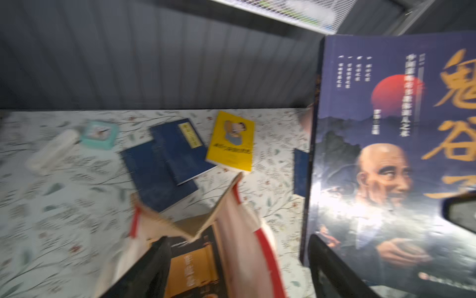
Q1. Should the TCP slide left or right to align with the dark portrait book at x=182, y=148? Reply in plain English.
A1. Left, that's it.

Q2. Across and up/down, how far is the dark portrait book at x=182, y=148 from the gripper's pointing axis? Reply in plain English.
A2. Shift 6.4 inches left and 5.2 inches down.

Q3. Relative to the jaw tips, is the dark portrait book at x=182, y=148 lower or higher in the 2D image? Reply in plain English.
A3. The dark portrait book at x=182, y=148 is higher in the 2D image.

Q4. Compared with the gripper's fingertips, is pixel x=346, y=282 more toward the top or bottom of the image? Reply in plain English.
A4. Pixel x=346, y=282 is nearer the bottom of the image than the gripper's fingertips.

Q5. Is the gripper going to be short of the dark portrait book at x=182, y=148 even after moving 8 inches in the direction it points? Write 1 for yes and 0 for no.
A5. 1

